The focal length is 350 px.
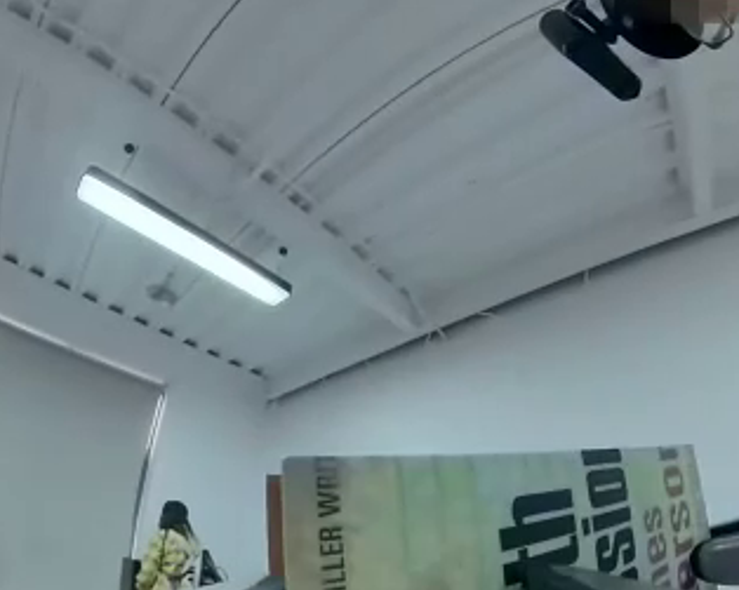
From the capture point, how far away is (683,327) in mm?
1419

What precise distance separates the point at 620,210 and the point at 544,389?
3.649 feet

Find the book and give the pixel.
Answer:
(443,574)

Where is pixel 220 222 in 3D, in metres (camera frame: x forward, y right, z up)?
(2.043, -0.851, 0.439)

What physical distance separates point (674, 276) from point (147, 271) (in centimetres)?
329.6

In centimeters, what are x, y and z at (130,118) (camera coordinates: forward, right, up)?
(140.2, -101.3, 80.1)

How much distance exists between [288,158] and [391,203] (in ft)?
1.857

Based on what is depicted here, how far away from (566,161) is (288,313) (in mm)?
2084

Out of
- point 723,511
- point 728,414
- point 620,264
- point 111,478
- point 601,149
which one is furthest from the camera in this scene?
point 111,478

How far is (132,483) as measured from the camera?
2.353 m

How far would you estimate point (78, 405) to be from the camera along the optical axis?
7.760 ft

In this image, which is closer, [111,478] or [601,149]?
[601,149]

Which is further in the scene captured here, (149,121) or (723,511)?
(149,121)

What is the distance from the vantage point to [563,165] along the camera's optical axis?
5.392 ft

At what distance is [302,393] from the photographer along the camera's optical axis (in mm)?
3282

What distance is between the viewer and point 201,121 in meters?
1.584

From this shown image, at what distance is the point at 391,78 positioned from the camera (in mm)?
1444

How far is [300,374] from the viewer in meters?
3.208
